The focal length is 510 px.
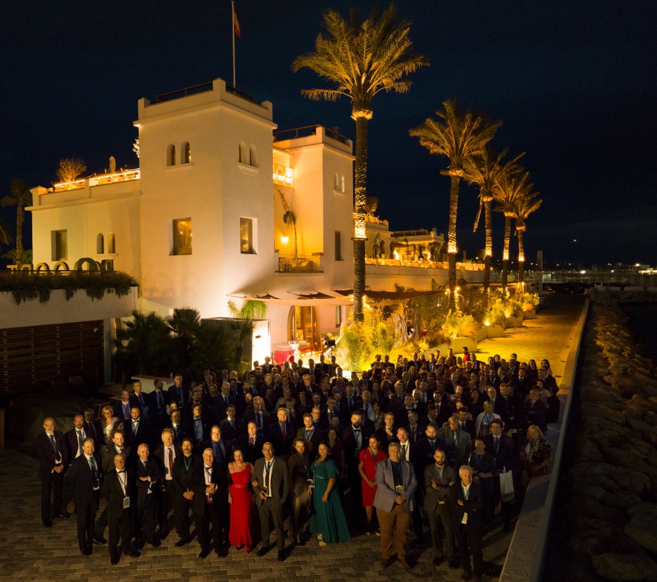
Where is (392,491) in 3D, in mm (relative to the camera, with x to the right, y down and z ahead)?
(786, 2475, 6262)

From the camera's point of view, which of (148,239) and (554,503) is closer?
(554,503)

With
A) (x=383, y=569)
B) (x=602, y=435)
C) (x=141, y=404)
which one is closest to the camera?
(x=383, y=569)

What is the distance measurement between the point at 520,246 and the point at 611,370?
1249 inches

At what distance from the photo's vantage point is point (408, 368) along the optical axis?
12.4m

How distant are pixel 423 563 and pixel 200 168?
16.0 metres

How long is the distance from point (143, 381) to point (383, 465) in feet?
31.3

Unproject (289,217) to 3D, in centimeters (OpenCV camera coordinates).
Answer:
(-184, -348, 2416)

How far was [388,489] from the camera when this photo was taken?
6.29 meters

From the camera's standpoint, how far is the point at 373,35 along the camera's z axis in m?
16.9

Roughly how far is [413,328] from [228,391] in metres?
13.5

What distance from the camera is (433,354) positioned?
14.3 metres

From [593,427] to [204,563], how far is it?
10.8m

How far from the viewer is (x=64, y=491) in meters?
7.84

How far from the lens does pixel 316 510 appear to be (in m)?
6.92

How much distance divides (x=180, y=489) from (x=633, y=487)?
926 centimetres

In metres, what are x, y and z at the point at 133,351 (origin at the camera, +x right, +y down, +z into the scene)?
(-6.00, 1.88, 15.68)

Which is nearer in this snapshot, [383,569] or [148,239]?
[383,569]

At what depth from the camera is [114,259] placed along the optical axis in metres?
21.4

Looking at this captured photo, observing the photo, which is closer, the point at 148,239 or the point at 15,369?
the point at 15,369

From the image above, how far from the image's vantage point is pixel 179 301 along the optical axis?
19344mm

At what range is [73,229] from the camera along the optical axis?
23.0m

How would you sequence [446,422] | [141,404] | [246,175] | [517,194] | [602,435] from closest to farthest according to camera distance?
[446,422]
[141,404]
[602,435]
[246,175]
[517,194]
